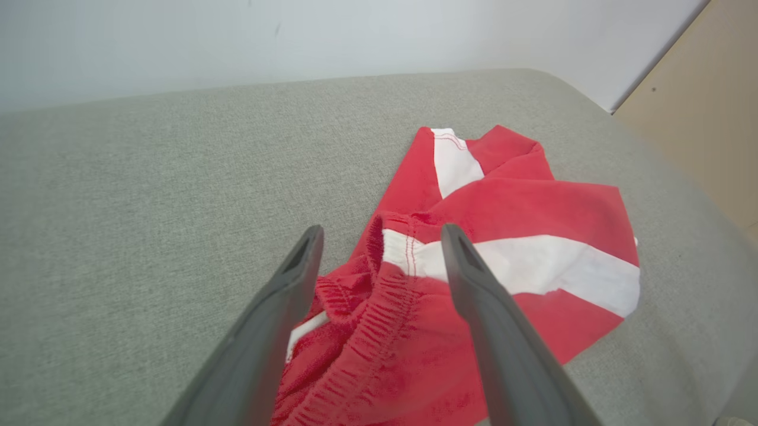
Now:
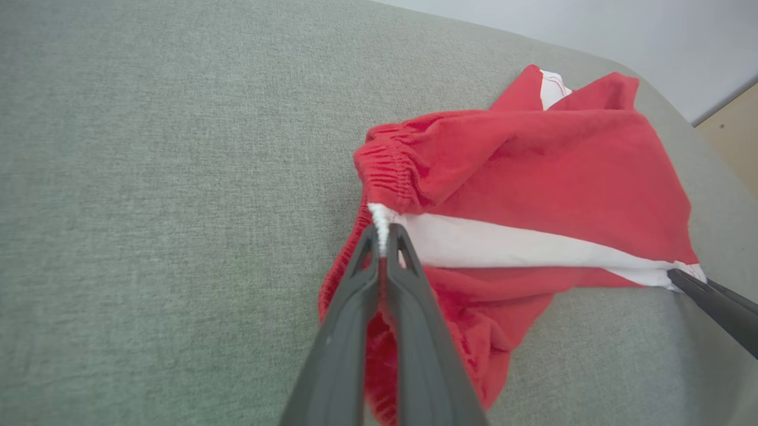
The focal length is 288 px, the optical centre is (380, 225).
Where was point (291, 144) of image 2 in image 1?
[147, 339]
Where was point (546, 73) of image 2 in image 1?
[437, 132]
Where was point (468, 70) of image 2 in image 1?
[358, 154]
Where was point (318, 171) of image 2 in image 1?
[180, 365]
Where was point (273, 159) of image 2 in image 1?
[127, 368]
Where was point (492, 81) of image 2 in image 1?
[385, 161]
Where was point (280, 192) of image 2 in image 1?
[137, 410]
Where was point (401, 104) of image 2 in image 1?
[278, 234]
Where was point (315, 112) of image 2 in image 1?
[176, 284]
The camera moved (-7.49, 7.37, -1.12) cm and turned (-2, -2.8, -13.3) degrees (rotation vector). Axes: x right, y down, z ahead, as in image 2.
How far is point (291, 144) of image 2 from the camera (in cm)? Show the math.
Match in image 1: (147, 339)
Lens distortion: too large to triangulate
Depth by eye ≈ 16.6 cm
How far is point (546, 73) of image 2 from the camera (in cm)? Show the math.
Match in image 1: (437, 132)
Lens distortion: small
Without the rotation = (437, 132) rotated by (2, 2.8, 13.3) degrees = (474, 137)
Disparity in x = 474 - 546 = -72 px
Pixels from centre = 474 - 380 = 94 px
Depth = (focal length · move right - pixels from centre · move ahead) / disparity = (288 · (-7.49) - 94 · (-1.12)) / (-72) = (-2157.12 - (-105.28)) / (-72) = -2051.84 / (-72) = 28.5 cm
